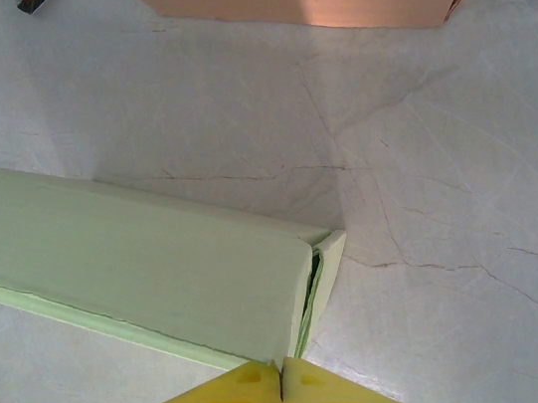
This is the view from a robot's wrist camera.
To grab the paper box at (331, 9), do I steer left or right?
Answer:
right
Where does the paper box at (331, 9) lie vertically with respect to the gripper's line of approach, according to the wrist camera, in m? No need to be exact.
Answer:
0.09m up
